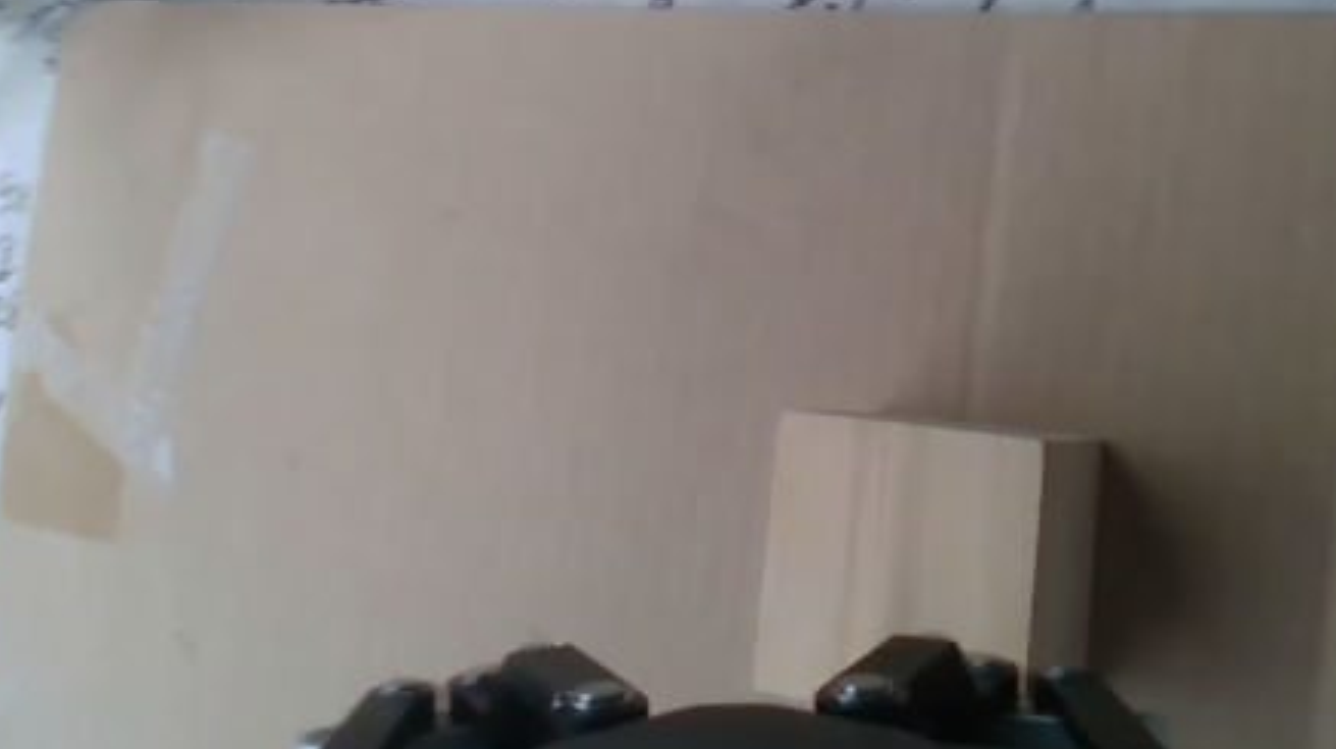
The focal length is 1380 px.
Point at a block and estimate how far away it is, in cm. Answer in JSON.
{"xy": [933, 518], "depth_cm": 28.2}
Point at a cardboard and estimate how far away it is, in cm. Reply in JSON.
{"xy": [1300, 252], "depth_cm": 31.4}
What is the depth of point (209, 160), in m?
0.450
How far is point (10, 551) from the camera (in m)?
0.473
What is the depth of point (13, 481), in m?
0.474
